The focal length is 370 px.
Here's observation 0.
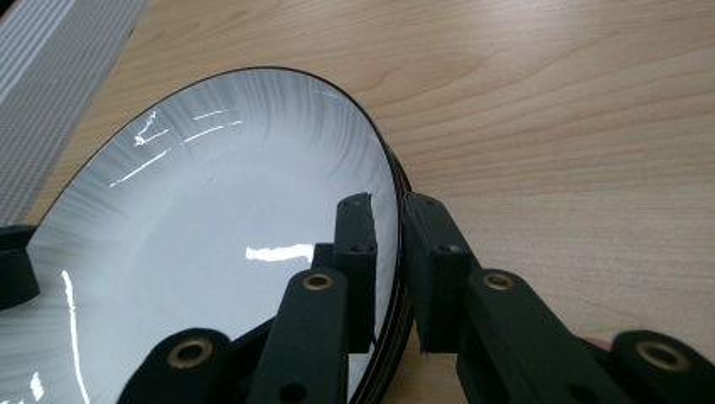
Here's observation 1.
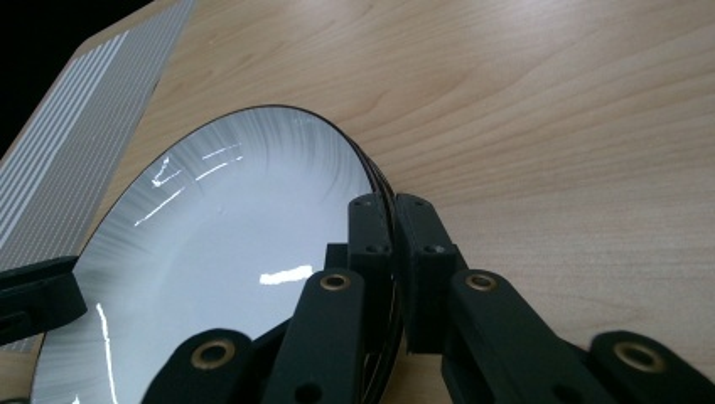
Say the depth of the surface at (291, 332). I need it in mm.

around 57 mm

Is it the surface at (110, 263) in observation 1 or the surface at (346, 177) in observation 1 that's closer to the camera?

the surface at (346, 177) in observation 1

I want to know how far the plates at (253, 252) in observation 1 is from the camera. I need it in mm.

around 182 mm

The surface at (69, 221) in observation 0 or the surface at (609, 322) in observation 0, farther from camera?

the surface at (69, 221) in observation 0

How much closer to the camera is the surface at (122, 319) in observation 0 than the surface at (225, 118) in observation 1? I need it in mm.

28 mm

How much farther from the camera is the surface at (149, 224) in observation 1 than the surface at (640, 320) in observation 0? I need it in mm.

83 mm

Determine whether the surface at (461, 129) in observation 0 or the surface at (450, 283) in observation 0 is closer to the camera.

the surface at (450, 283) in observation 0

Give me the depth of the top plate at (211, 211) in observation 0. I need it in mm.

around 176 mm

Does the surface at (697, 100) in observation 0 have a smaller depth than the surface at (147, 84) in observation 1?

yep

